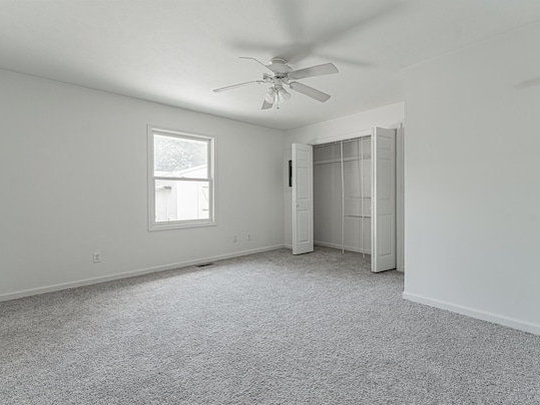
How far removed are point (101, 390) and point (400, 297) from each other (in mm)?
2864

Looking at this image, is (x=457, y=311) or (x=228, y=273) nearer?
(x=457, y=311)

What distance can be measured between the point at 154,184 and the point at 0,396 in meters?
3.18

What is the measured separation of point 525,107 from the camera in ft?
8.09

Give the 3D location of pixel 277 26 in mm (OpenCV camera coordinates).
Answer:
(68, -1429, 2523)

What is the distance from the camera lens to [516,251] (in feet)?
8.31

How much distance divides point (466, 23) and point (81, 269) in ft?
15.9

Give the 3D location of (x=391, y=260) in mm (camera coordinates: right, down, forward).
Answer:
(1855, 888, 4659)

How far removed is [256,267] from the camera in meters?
4.84

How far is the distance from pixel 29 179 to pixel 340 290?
12.5ft

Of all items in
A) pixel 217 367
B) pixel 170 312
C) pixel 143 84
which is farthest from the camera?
pixel 143 84

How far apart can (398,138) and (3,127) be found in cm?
497

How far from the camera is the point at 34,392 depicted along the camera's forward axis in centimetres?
187

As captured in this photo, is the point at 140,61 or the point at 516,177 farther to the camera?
the point at 140,61

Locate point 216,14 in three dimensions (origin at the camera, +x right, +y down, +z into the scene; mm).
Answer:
(-405, -1428, 2379)

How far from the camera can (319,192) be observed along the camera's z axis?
6.85 m

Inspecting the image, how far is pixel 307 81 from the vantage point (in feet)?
12.4

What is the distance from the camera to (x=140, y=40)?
9.10 ft

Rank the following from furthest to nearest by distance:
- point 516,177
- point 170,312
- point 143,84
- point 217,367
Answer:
point 143,84, point 170,312, point 516,177, point 217,367

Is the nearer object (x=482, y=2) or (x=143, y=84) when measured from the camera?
(x=482, y=2)

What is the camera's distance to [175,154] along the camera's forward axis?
502 cm

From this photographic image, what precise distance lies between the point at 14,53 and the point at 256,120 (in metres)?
3.39

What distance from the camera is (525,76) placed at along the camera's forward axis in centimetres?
247
